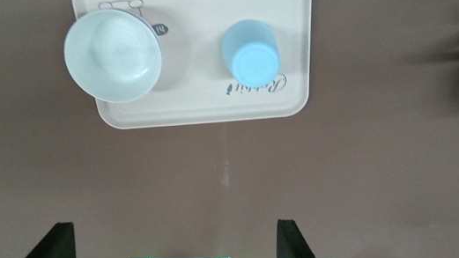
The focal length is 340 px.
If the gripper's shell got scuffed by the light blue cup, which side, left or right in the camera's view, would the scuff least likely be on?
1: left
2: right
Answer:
1
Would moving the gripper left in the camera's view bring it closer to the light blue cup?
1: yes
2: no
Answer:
2
